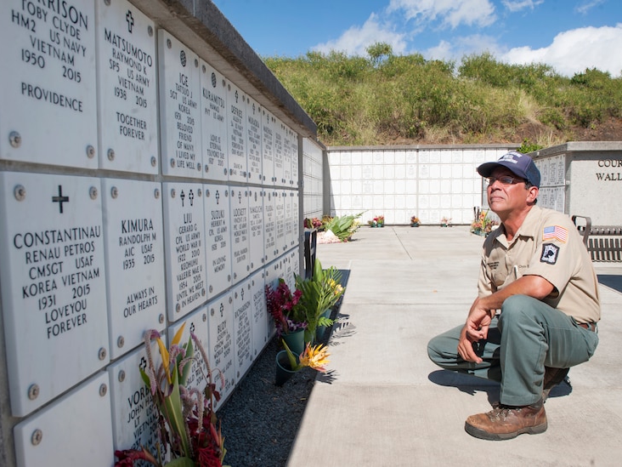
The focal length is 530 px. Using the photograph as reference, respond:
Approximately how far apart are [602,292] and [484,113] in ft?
54.4

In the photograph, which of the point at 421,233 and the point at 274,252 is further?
the point at 421,233

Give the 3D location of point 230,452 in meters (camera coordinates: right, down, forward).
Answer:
(-0.37, 1.01, 2.44)

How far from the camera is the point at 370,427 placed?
2.61 m

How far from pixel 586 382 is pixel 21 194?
10.4ft

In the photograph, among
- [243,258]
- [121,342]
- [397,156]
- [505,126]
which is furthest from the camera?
[505,126]

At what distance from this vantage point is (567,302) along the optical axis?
8.78 feet

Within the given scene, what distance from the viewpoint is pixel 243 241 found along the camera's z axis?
320cm

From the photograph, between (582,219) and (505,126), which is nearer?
(582,219)

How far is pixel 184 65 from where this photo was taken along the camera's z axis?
2313mm

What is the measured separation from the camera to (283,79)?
25662 mm

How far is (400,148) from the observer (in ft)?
51.3

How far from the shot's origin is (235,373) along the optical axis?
3.07m

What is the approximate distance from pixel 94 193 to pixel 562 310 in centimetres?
225

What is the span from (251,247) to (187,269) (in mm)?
1128

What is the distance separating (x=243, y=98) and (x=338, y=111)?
62.7 ft

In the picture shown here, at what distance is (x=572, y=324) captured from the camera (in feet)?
8.59

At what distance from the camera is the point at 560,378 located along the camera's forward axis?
112 inches

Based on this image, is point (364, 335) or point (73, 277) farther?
point (364, 335)

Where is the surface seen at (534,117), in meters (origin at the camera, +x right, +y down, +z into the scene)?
(9.19, -4.77, 22.24)

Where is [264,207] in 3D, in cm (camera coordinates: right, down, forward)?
(-33, -18, 378)

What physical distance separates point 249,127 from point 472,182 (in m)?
13.1

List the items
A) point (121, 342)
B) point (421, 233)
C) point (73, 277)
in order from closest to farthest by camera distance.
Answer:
point (73, 277) → point (121, 342) → point (421, 233)
